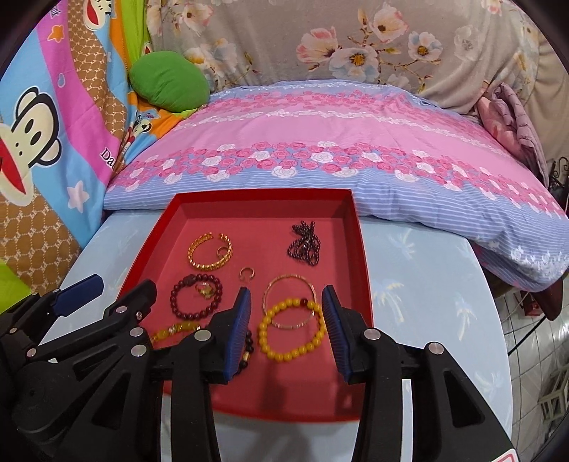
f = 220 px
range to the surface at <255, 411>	14.4 centimeters
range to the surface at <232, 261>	25.7 centimeters
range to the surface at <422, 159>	34.6 centimeters
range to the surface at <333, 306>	9.9 centimeters
